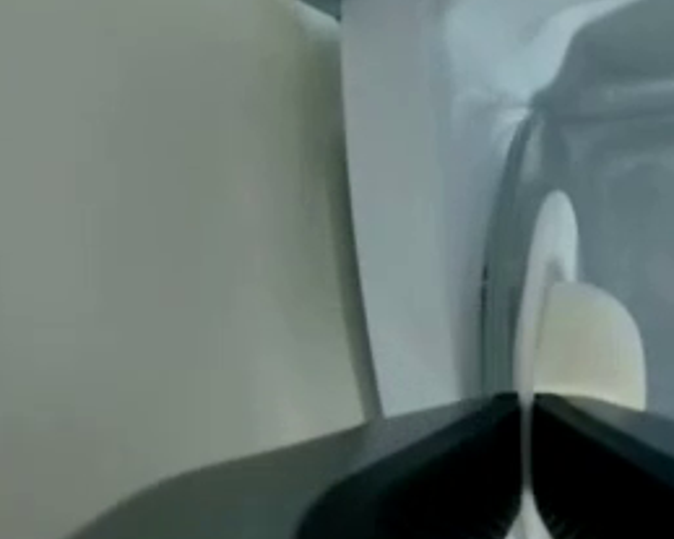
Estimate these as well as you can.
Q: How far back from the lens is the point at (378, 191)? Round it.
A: The point at (378, 191) sits 5 in from the camera.
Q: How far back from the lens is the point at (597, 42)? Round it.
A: The point at (597, 42) sits 6 in from the camera.
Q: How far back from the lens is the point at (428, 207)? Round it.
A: The point at (428, 207) sits 4 in from the camera.
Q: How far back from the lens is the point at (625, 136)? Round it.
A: The point at (625, 136) sits 9 in from the camera.
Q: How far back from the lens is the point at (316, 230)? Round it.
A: The point at (316, 230) sits 6 in from the camera.
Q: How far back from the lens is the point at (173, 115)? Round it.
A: The point at (173, 115) sits 4 in from the camera.
